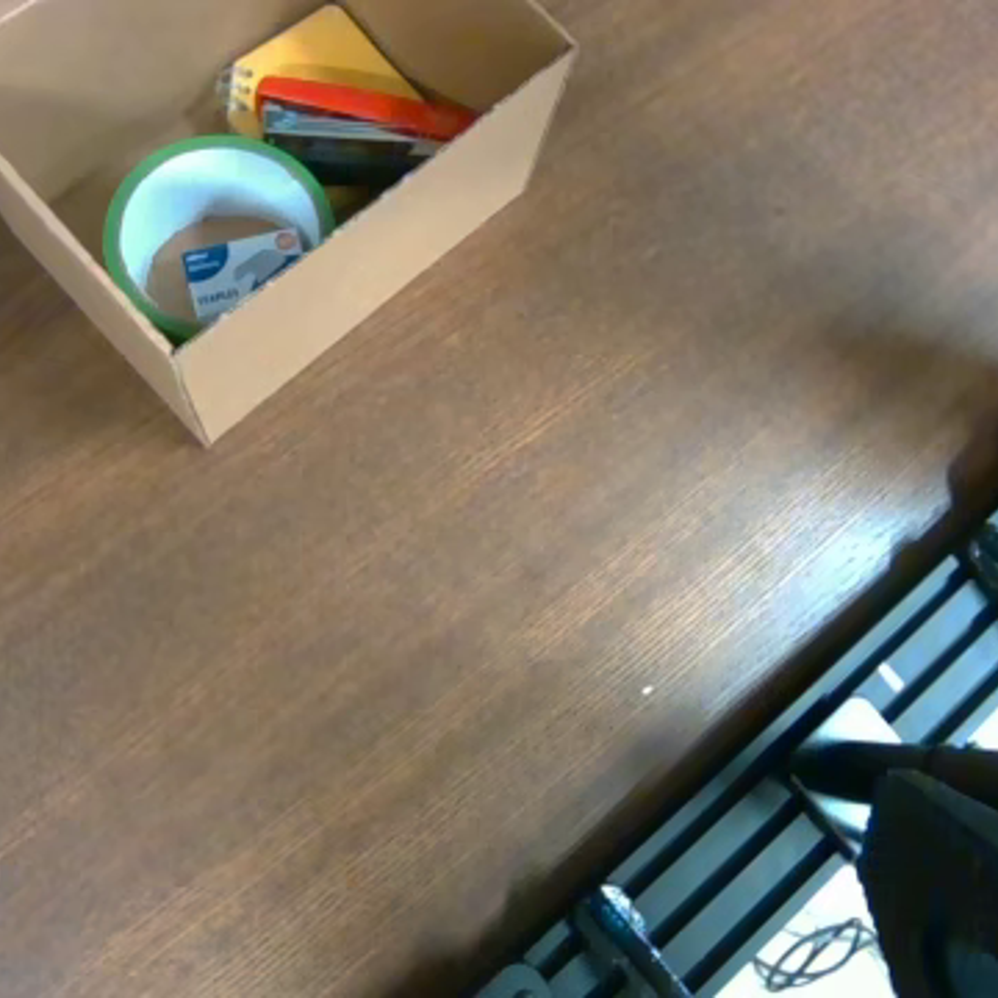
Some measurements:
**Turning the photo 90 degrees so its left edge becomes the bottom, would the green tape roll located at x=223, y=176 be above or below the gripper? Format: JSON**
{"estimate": "below"}

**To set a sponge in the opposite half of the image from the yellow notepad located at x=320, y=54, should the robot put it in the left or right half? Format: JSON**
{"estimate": "right"}

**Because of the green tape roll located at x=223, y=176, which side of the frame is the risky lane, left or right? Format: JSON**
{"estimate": "left"}

